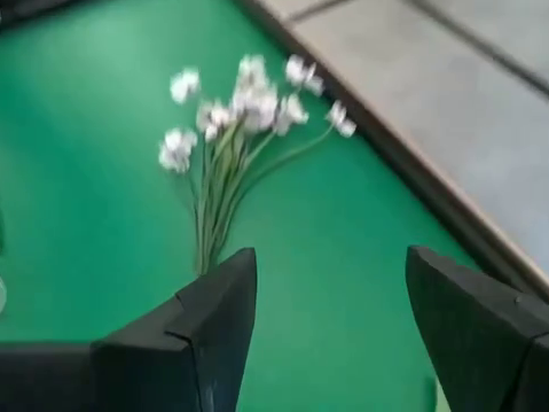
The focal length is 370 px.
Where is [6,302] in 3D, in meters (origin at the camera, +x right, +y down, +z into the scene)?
(-0.218, 0.079, 0.310)

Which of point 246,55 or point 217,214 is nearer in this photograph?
point 217,214

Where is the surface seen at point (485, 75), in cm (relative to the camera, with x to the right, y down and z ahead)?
(86.9, -53.8, 147.7)

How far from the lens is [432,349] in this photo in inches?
3.45

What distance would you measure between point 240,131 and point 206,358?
0.291 m

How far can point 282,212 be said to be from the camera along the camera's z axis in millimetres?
328

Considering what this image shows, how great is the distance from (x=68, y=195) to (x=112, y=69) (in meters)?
0.179

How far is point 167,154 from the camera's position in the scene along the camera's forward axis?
0.357 metres

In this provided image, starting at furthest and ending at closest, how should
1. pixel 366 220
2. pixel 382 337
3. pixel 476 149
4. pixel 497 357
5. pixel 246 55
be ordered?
pixel 476 149 > pixel 246 55 > pixel 366 220 > pixel 382 337 > pixel 497 357

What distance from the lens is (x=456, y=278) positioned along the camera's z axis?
80 mm

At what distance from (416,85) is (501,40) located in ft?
1.726

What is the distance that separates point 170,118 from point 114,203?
109 mm

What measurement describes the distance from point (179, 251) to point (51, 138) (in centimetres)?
20.8

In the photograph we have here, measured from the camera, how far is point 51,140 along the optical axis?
399 mm

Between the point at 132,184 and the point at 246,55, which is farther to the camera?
the point at 246,55

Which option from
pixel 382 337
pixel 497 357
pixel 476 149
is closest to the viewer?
pixel 497 357

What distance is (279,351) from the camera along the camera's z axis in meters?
0.272

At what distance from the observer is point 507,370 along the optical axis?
0.203 feet

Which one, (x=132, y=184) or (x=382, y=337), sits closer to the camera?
(x=382, y=337)

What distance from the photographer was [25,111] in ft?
1.398

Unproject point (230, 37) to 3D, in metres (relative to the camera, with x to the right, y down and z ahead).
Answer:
(-0.054, -0.209, 0.461)

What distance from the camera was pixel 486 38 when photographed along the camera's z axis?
1609mm
